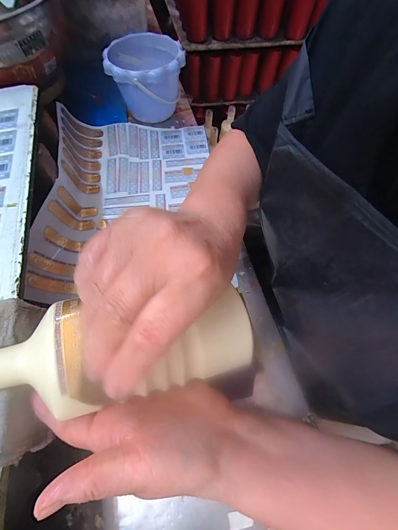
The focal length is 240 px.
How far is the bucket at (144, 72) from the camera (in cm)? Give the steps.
Edge pixels: (148, 32), (148, 123)
Physical size ≈ 19.5 cm
Size in pixels = 123 − 32 = 91 px
Depth = focal length × physical size ÷ size in pixels = 240 × 19.5 ÷ 91 = 51.4 cm
